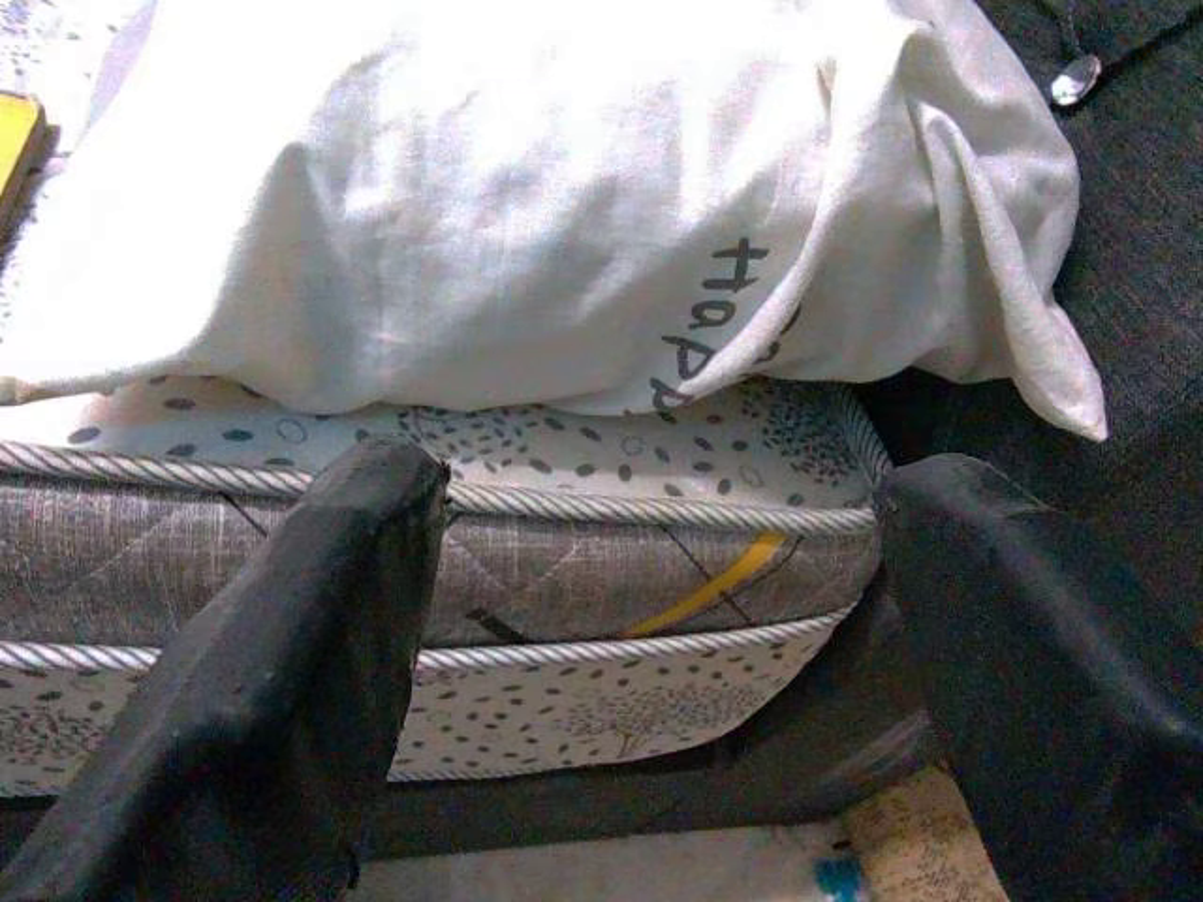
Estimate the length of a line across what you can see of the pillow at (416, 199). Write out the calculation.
Real span ≈ 39.3 cm
Edges: (39, 186), (1074, 222)
Apparent span = √((1074 - 39)² + (222 - 186)²) = 1036 px
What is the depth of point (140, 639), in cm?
25.6
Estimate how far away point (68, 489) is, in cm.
23.0
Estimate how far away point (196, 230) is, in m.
0.214
